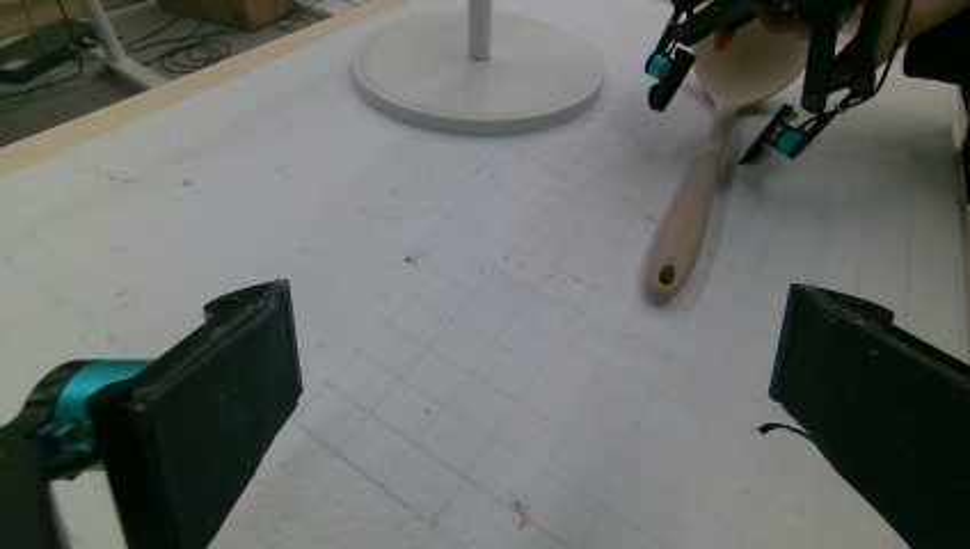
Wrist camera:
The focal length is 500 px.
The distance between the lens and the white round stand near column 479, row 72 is 40.0 cm.
